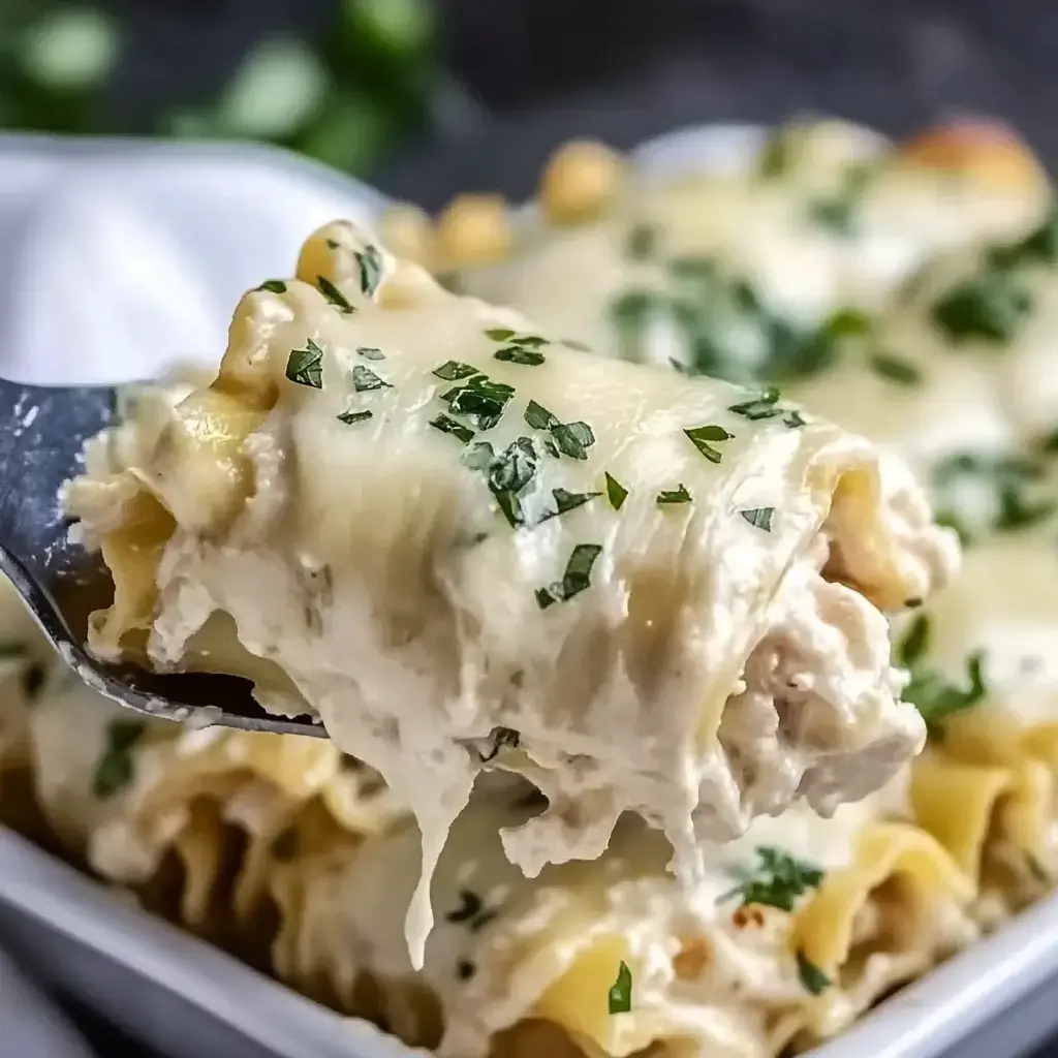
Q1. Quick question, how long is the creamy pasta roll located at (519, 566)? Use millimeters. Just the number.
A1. 95

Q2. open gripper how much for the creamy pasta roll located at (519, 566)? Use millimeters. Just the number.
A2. 66

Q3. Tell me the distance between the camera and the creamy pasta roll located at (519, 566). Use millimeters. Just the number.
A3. 241

